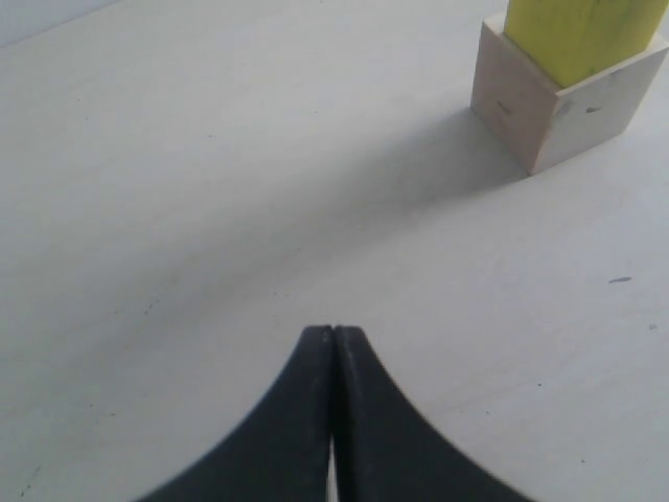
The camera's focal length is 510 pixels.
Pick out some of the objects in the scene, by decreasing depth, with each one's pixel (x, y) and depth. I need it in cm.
wooden box: [545, 124], 32.6 cm
yellow block: [573, 41], 27.8 cm

